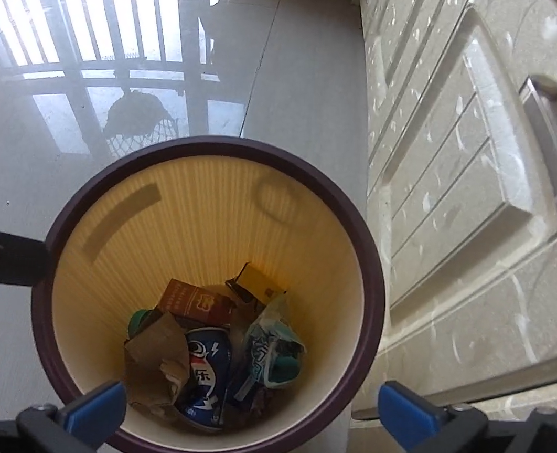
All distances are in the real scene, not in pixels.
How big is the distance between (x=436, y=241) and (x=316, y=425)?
0.162 m

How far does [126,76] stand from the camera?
0.726 m

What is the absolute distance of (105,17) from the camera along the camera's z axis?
33.70 inches

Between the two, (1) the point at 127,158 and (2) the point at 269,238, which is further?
(2) the point at 269,238

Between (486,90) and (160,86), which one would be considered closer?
(486,90)

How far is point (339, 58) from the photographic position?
81.6 cm

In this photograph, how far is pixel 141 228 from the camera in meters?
0.348

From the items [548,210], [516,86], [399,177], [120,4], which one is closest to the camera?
[548,210]

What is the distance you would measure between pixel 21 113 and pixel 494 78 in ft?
2.664

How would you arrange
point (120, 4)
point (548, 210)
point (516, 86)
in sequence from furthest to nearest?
point (120, 4) > point (516, 86) > point (548, 210)

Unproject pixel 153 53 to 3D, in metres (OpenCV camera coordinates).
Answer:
(-0.265, -0.390, 0.772)

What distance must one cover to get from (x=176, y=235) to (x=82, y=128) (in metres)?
0.410

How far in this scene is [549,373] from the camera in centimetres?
12.7

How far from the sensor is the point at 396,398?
0.106 metres

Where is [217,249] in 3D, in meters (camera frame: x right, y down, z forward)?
(-0.066, 0.024, 0.425)

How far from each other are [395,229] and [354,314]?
0.141m

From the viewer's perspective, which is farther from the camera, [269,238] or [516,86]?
[269,238]

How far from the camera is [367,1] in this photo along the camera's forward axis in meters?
0.746

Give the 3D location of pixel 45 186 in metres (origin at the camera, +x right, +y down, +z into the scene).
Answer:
(-0.389, -0.081, 0.574)

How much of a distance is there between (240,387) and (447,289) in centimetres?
24.2

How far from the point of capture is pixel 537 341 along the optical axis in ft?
0.462

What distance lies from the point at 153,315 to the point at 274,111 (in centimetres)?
46.8

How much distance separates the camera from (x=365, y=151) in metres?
0.678
